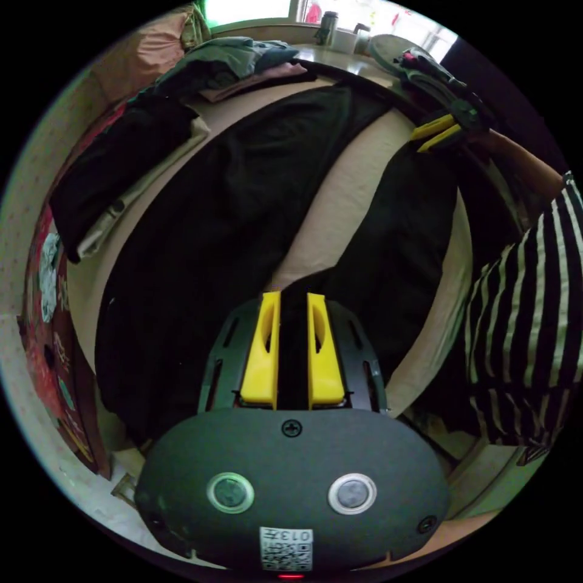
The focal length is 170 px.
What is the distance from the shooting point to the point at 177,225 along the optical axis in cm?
19.1

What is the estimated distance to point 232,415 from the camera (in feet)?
0.156

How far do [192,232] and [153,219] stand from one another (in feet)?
0.246

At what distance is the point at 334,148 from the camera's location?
0.690ft

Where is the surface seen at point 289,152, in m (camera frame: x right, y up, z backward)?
(-0.005, 0.223, -0.207)

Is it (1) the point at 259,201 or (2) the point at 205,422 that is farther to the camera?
(1) the point at 259,201

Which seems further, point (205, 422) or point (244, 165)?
point (244, 165)

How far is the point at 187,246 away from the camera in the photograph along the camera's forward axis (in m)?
0.191

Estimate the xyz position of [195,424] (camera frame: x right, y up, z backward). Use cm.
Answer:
(-3.4, -4.4, -4.3)

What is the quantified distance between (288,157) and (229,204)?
0.119m

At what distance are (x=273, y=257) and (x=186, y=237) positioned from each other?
12.2 cm

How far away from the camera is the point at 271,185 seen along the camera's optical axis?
0.201m

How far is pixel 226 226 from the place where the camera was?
0.638ft

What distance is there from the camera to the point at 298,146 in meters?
0.208

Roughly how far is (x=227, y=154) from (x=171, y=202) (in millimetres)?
109

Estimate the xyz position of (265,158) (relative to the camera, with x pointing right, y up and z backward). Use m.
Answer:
(-0.042, 0.207, -0.205)

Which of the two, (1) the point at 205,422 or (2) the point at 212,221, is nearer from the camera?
(1) the point at 205,422

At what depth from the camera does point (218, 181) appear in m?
0.195

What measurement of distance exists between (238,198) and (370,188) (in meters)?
0.193

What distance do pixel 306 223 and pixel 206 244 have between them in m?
0.131

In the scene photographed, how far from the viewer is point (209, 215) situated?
0.196 m
